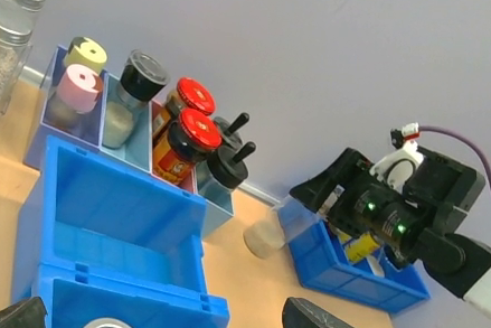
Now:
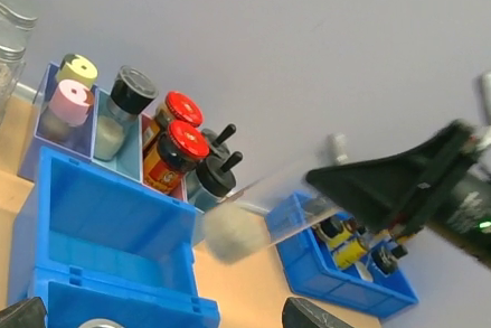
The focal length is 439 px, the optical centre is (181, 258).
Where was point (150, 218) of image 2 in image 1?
[159, 210]
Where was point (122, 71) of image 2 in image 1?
[133, 55]
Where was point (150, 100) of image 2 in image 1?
[161, 86]
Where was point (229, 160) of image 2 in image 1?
[242, 150]
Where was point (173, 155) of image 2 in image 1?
[184, 144]
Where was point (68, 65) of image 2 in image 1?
[77, 49]
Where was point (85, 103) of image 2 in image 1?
[94, 89]
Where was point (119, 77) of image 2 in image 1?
[129, 62]
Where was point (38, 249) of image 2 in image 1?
[43, 244]
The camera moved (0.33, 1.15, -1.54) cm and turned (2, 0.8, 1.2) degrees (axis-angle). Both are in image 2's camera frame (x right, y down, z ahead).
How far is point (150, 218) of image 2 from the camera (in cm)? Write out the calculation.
Same point in image 1: (159, 210)
Lens distortion: small
Without the rotation = (159, 210) rotated by (-2, -0.8, -1.2) degrees = (152, 226)
Disparity in y = 226 − 218 = 8 px, too small to triangulate
Estimated depth ≈ 54.2 cm
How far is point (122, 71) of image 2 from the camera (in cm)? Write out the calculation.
Same point in image 1: (133, 55)
Lens distortion: small
Without the rotation = (133, 55) rotated by (-2, -0.8, -1.2) degrees = (124, 74)
Disparity in y = 74 − 71 = 3 px, too small to triangulate
Estimated depth ≈ 58.7 cm
